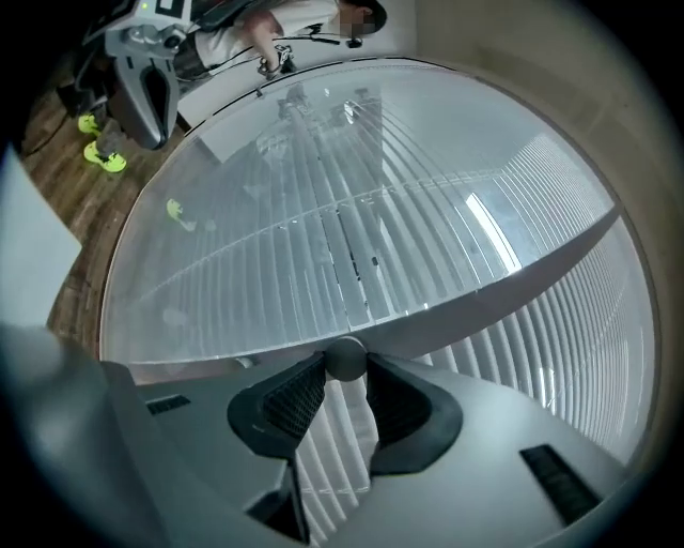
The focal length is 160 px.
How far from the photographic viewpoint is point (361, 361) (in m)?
0.107

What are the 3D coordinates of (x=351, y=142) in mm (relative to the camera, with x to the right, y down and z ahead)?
(14, -228, 239)

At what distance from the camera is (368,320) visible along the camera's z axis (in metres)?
0.137

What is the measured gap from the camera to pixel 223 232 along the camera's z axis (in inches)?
8.41

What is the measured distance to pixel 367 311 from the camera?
141 mm

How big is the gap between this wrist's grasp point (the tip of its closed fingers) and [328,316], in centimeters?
4.2

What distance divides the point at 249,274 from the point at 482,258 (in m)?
0.261

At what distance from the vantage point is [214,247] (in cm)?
20.7

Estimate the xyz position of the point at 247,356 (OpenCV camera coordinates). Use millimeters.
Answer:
(-85, 75, 122)

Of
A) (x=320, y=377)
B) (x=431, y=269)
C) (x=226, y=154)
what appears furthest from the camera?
(x=226, y=154)

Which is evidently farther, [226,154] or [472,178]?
[226,154]

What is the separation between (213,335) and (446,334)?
0.243m

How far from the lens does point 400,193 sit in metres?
0.181

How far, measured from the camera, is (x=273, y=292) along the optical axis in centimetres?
16.5

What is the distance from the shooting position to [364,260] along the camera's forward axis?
6.28 inches

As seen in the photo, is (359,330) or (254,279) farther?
(254,279)

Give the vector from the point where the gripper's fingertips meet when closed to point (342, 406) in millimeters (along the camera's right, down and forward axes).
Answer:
(7, 55, 2)

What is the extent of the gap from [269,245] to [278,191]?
0.098m

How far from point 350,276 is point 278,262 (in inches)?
3.32

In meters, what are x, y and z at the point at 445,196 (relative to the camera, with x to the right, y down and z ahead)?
(0.126, -0.094, 0.170)

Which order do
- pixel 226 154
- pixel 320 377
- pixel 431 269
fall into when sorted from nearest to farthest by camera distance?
pixel 320 377 < pixel 431 269 < pixel 226 154

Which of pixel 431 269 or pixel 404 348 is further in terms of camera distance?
pixel 431 269

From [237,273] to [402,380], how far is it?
0.671 feet

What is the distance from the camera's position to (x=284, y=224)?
0.641ft

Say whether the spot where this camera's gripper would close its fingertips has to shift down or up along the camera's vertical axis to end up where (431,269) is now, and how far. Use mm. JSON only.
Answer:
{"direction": "up", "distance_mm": 56}

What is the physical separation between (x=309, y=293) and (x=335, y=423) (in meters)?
0.119

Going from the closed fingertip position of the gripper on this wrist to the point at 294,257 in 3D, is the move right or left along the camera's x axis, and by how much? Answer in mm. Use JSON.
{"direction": "left", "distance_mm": 47}
